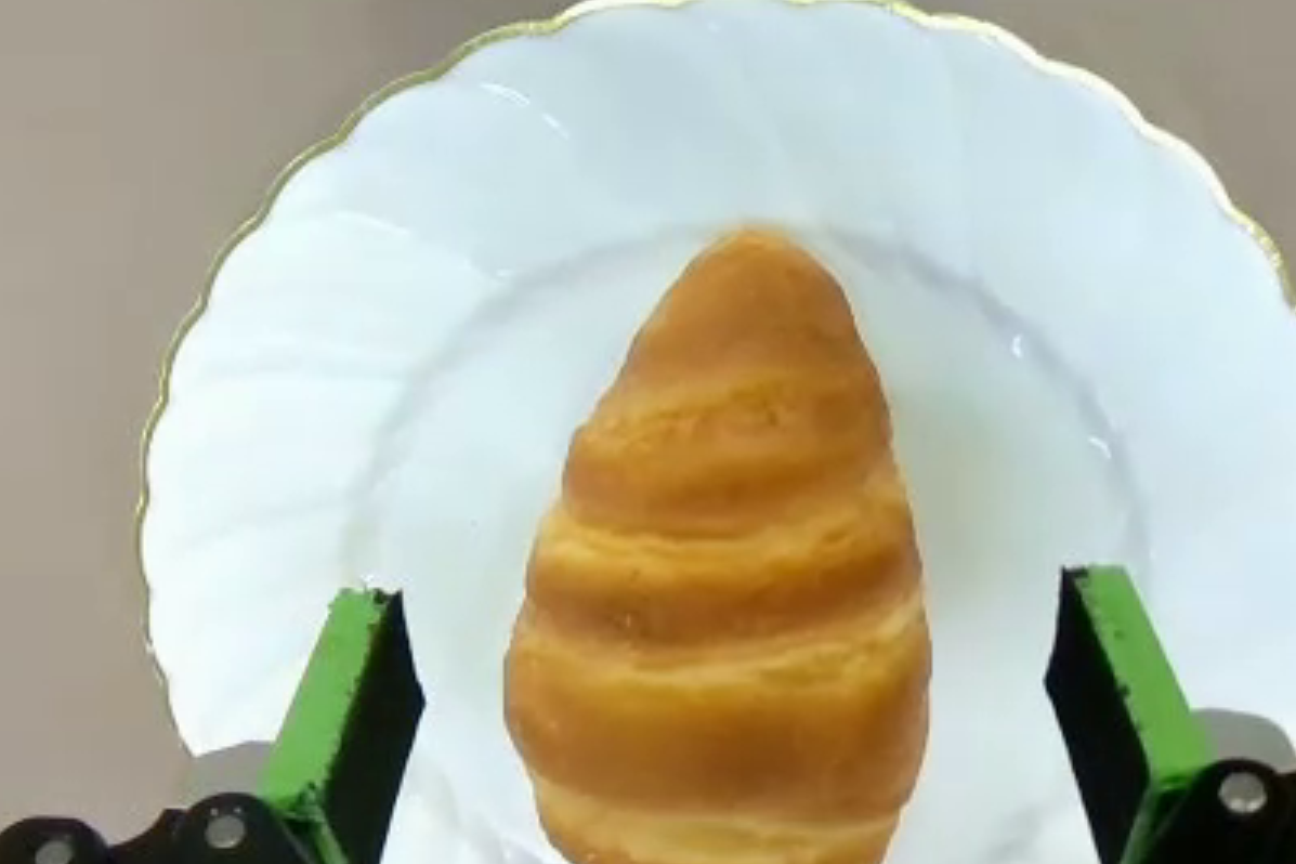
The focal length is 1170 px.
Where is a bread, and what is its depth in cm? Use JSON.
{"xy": [722, 605], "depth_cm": 16.4}
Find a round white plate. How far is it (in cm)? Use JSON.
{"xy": [417, 329], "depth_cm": 19.3}
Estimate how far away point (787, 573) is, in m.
0.165
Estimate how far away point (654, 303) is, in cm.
18.2
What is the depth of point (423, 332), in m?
0.193
